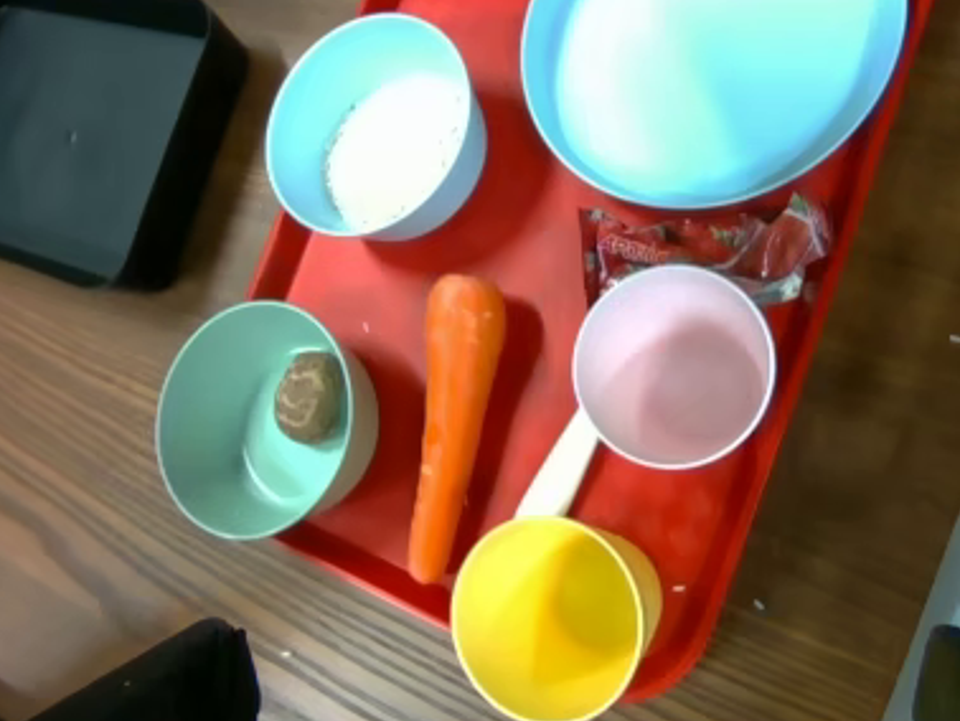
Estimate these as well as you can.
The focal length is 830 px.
In a vertically flipped version of this photo, is the red wrapper at pixel x=763, y=250 on the right or left?
(A) right
(B) left
Answer:
A
If a robot sorting these two by position mixed up its rule and ordered them right-to-left instead of left-to-right, which comes first, the carrot at pixel x=463, y=303 or the red wrapper at pixel x=763, y=250?
(A) the carrot
(B) the red wrapper
Answer:
B
From the camera's point of view, which way should the gripper move to reach the carrot at pixel x=463, y=303, left or right?
(A) right
(B) left
Answer:
B
